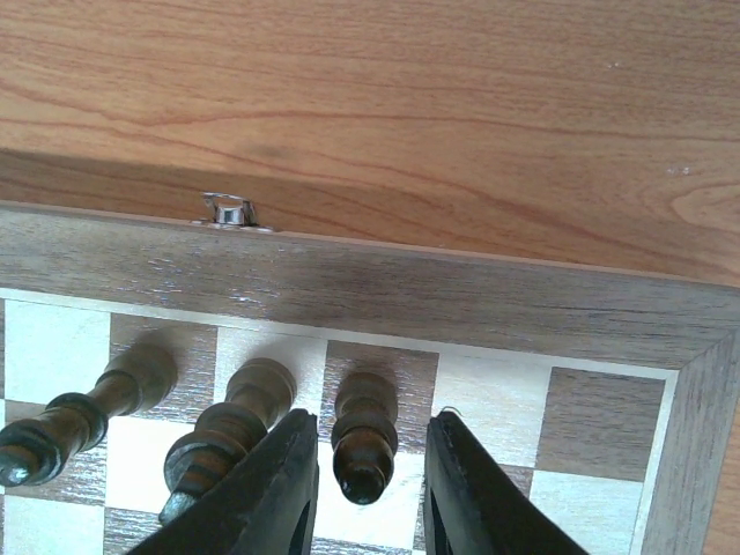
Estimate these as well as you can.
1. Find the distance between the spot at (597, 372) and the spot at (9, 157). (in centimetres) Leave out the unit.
19.2
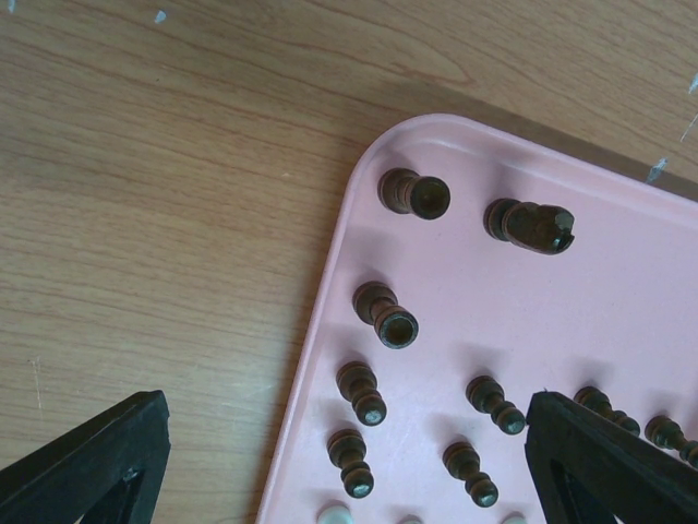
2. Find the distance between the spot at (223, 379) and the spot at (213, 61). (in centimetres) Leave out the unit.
11.5
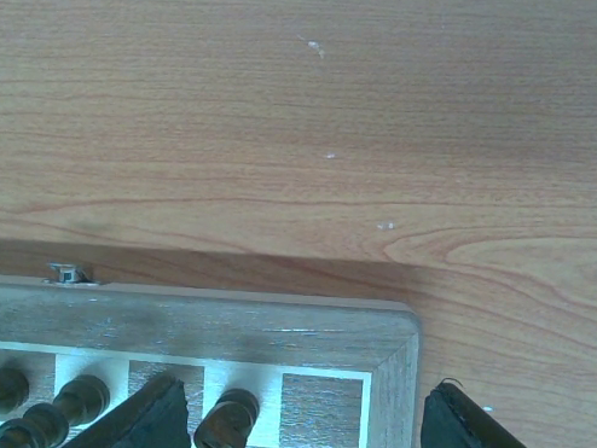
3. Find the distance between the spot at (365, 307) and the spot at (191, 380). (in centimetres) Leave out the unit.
7.4
